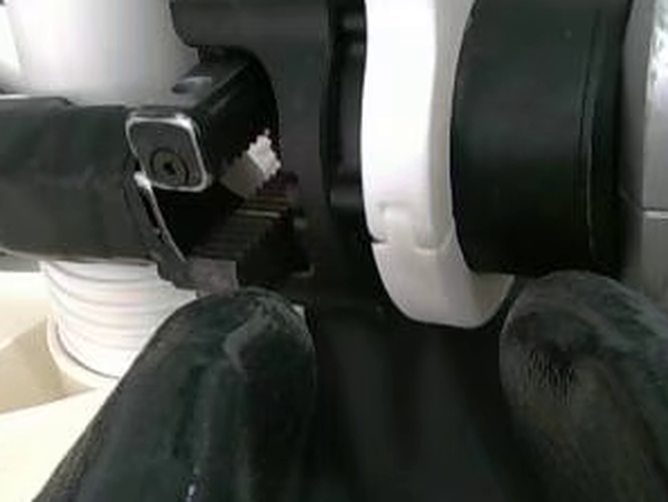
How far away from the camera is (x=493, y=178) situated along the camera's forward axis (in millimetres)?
118

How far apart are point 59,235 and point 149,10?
0.039 meters

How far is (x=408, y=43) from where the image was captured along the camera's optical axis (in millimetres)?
115

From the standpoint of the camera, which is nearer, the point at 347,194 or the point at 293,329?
the point at 293,329

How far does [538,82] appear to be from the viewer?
0.114 metres

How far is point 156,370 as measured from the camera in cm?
7.4

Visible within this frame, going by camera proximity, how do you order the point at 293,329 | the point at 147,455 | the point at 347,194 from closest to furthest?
the point at 147,455 < the point at 293,329 < the point at 347,194

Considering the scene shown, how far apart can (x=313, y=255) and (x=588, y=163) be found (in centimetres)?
4.4

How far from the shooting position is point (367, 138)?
0.393 feet

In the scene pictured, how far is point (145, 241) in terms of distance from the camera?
13.9 cm

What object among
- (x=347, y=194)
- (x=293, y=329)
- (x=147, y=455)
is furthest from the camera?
(x=347, y=194)

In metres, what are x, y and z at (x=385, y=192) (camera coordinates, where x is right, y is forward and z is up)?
(0.007, 0.120, 0.008)

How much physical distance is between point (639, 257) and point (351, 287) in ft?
0.140

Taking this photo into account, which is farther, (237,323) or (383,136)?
(383,136)

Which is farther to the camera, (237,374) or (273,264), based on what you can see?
(273,264)

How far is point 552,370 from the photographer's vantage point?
0.085 metres

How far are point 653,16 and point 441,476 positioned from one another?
0.109 metres

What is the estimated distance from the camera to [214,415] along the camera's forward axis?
70 mm

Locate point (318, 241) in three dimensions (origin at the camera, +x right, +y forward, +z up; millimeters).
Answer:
(-2, 135, 1)

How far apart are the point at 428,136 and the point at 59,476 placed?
0.066 meters

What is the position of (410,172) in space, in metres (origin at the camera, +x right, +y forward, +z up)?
(0.010, 0.118, 0.010)

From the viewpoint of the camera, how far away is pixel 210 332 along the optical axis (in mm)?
80

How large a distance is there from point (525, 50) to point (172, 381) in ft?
0.221
